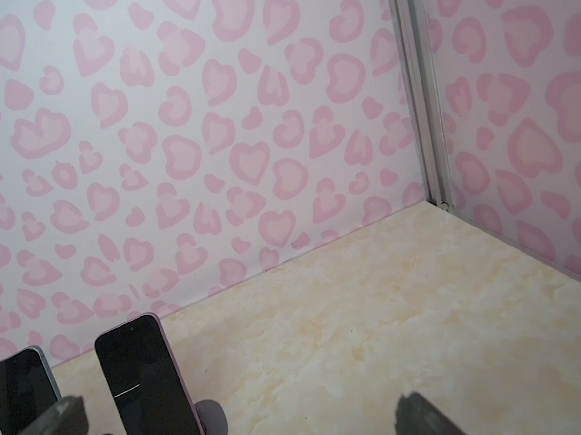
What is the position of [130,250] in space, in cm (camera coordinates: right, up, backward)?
(-30.3, -5.8, -57.4)

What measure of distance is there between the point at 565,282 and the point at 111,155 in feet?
2.066

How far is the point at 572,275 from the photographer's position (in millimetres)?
484

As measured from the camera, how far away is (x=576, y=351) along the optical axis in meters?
0.338

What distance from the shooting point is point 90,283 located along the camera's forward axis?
575 millimetres

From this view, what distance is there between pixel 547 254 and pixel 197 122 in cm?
54.2

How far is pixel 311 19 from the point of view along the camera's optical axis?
532 mm

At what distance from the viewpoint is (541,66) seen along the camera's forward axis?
42.0 cm

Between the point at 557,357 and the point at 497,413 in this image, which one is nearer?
the point at 497,413

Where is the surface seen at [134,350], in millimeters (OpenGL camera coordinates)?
(-159, -127, -308)

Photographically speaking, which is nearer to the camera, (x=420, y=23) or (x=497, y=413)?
(x=497, y=413)

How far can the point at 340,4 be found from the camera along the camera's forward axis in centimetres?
53.4

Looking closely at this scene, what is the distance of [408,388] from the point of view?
34.8 cm

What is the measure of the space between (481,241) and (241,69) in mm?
427

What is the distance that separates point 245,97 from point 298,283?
0.993 ft

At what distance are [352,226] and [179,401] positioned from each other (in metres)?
0.450

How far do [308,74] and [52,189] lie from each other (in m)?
0.473

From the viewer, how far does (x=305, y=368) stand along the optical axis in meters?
0.404

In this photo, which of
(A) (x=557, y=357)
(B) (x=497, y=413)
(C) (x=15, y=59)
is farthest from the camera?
(C) (x=15, y=59)

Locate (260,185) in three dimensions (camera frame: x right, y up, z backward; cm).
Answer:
(-5.9, 5.3, -59.7)

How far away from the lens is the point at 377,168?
64.0 centimetres

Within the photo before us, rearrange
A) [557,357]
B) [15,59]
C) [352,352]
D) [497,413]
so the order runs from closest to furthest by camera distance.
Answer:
[497,413] → [557,357] → [352,352] → [15,59]

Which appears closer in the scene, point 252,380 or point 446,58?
point 252,380
